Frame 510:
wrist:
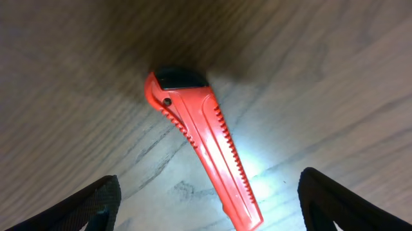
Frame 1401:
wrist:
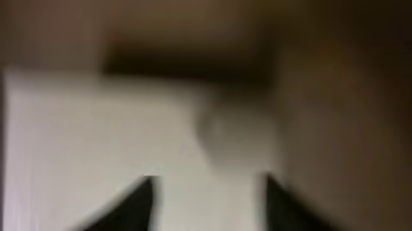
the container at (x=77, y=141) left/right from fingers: Left 16 centimetres
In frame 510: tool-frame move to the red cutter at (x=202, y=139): Left 0 centimetres, then up 0 centimetres, then forward 4 centimetres
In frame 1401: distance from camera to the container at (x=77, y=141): 26 centimetres
